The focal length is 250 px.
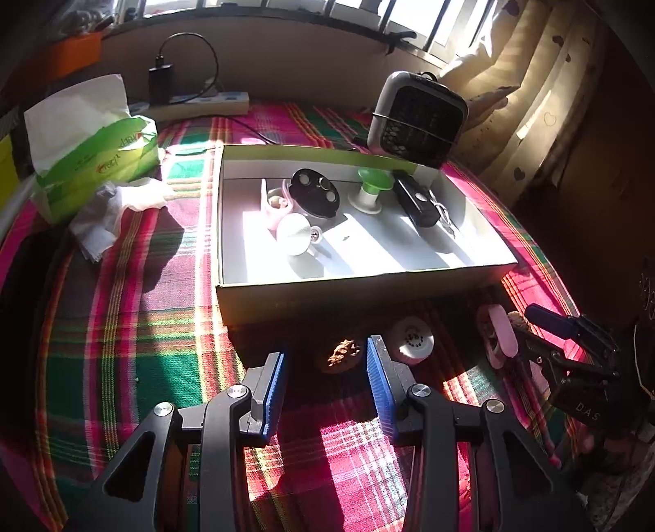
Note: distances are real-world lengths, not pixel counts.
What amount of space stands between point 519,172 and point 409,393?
0.977 m

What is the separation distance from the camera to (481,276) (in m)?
0.175

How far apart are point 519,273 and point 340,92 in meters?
0.531

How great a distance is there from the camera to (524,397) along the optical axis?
142 mm

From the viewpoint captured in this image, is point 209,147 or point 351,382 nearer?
point 351,382

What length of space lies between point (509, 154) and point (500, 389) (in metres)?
0.871

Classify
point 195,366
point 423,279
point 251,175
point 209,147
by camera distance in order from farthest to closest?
point 209,147 → point 251,175 → point 423,279 → point 195,366

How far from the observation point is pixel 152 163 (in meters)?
0.188

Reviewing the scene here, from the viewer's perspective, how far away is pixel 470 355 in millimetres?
156

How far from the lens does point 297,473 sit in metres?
0.091

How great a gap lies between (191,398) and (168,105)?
401mm

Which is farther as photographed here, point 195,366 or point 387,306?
point 387,306

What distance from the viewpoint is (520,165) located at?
0.637 meters

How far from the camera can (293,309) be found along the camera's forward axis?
5.01 inches

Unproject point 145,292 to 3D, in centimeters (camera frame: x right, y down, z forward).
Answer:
(-10.9, 0.9, 12.3)

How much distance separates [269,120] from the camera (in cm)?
32.8

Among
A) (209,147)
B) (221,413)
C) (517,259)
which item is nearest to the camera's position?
(221,413)

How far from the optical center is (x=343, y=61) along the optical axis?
1.364 feet

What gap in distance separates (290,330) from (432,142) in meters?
0.294

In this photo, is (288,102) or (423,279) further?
(288,102)

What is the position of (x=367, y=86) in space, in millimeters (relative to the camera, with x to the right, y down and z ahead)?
(99, -465, 477)

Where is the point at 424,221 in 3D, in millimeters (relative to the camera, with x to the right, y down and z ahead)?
(90, -53, 219)

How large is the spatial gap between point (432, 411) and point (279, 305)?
0.083 meters
